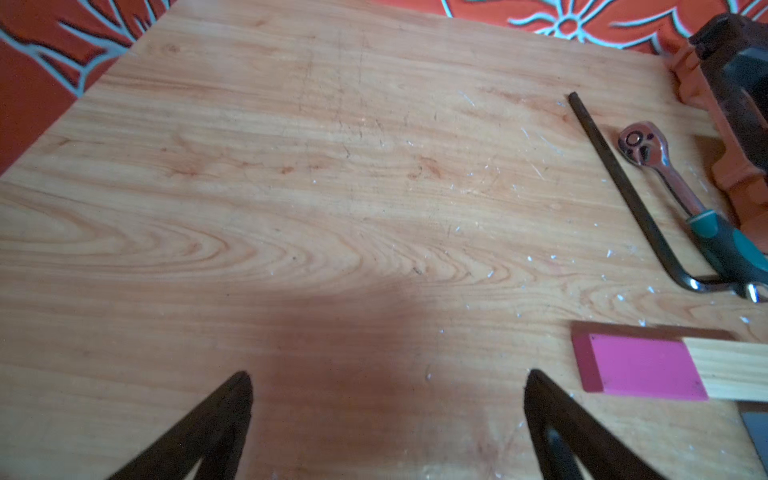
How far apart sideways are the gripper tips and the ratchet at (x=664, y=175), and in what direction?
For the ratchet at (x=664, y=175): 0.234 m to the right.
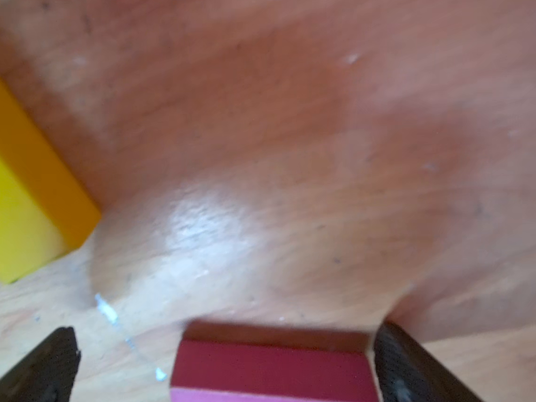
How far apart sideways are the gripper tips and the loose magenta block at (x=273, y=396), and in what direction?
For the loose magenta block at (x=273, y=396): 0.013 m to the right.
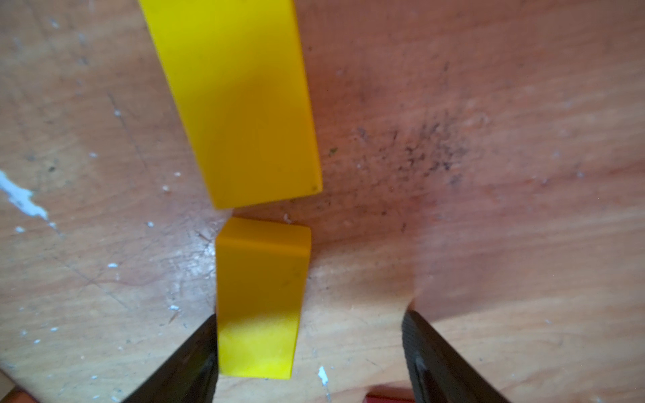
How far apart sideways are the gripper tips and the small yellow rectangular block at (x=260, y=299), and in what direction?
For the small yellow rectangular block at (x=260, y=299): 0.018 m to the left.
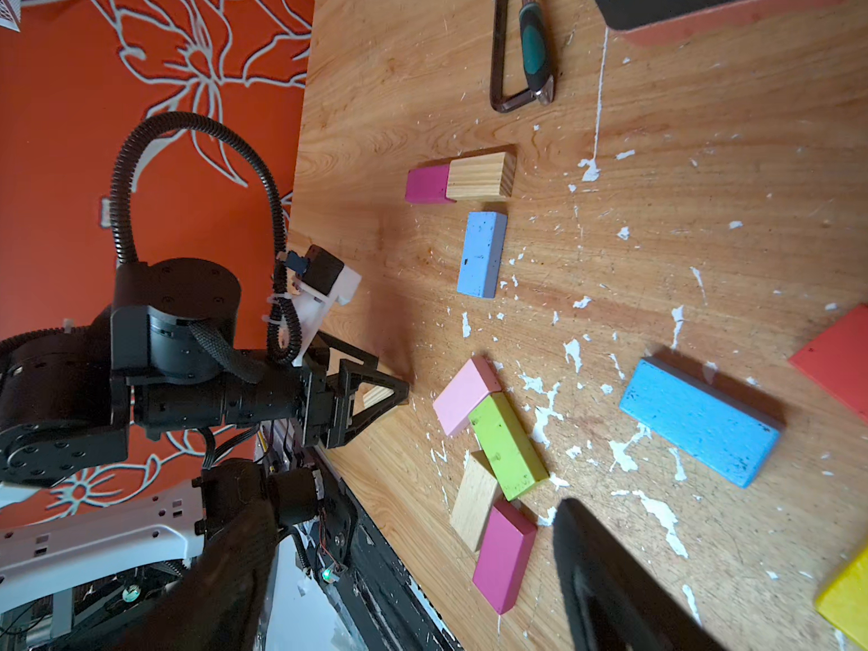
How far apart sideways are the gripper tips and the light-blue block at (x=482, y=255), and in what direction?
For the light-blue block at (x=482, y=255): 0.048 m to the right.
